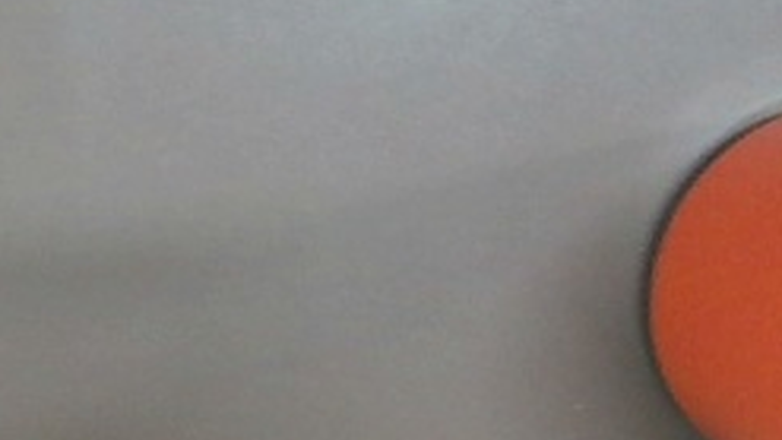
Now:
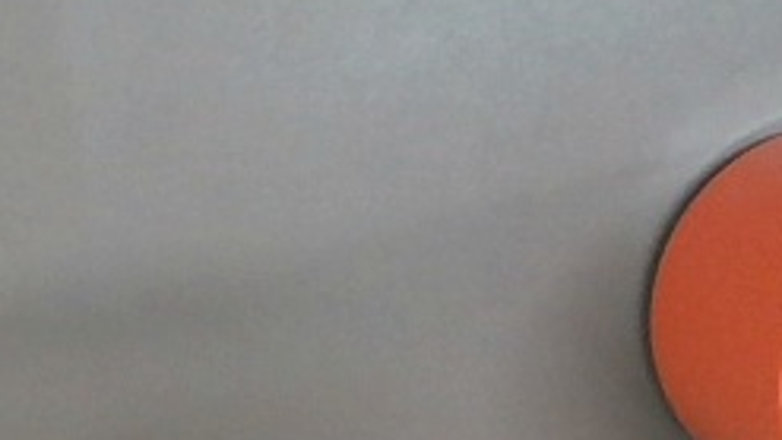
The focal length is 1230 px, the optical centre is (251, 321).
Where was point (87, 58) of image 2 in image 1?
[84, 6]
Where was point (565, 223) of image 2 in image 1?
[568, 195]
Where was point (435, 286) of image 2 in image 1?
[433, 255]
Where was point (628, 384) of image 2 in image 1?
[624, 361]
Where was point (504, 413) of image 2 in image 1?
[498, 386]
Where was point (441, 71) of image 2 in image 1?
[449, 34]
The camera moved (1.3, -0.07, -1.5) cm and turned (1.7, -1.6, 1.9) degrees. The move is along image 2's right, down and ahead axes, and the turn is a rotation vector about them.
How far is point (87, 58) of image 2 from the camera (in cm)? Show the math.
Same point in image 1: (84, 6)
Lens distortion: small
Corrected for the turn = (84, 6) rotated by (-1.7, 1.6, -1.9) degrees = (110, 51)
Shift in x = 110 − 87 = 23 px
Pixels from centre = 110 − 251 = -141 px
Depth = (focal length × move right − pixels from centre × move ahead) ÷ shift = (1230 × 1.3 − (-141) × (-1.5)) ÷ 23 = (1599 − 211.5) ÷ 23 = 1387.5 ÷ 23 = 60.3 cm
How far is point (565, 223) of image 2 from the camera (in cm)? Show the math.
Same point in image 1: (568, 195)
Lens distortion: small
Corrected for the turn = (568, 195) rotated by (-1.7, 1.6, -1.9) degrees = (600, 220)
Shift in x = 600 − 565 = 35 px
Pixels from centre = 600 − 251 = 349 px
Depth = (focal length × move right − pixels from centre × move ahead) ÷ shift = (1230 × 1.3 − 349 × (-1.5)) ÷ 35 = (1599 − (-523.5)) ÷ 35 = 2122.5 ÷ 35 = 60.6 cm
